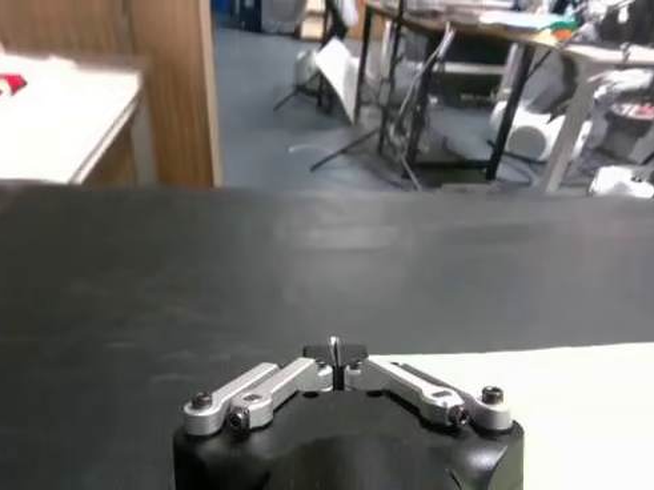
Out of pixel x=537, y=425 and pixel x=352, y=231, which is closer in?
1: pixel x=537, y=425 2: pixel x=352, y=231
1: pixel x=537, y=425
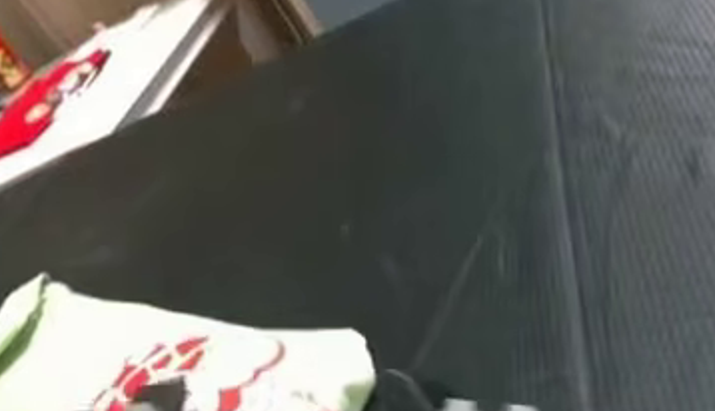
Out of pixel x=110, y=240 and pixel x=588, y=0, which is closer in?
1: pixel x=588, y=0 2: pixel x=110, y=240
1: pixel x=588, y=0
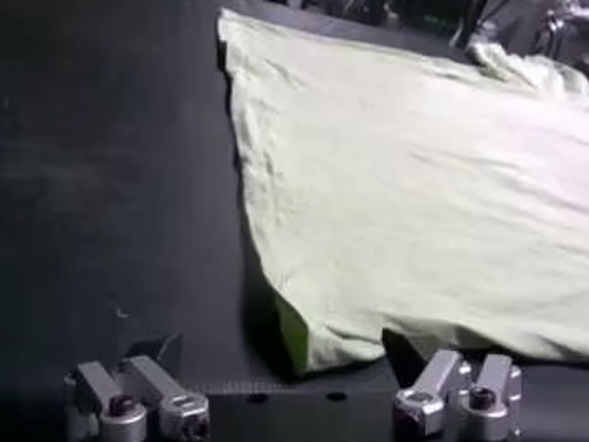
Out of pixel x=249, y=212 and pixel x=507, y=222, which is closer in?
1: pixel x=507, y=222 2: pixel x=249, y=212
2: pixel x=249, y=212
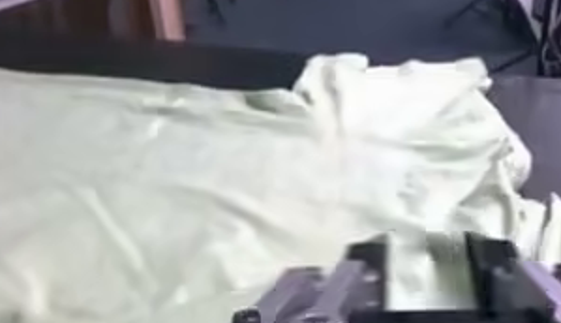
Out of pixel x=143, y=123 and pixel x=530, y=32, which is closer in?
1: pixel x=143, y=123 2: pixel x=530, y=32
1: pixel x=143, y=123
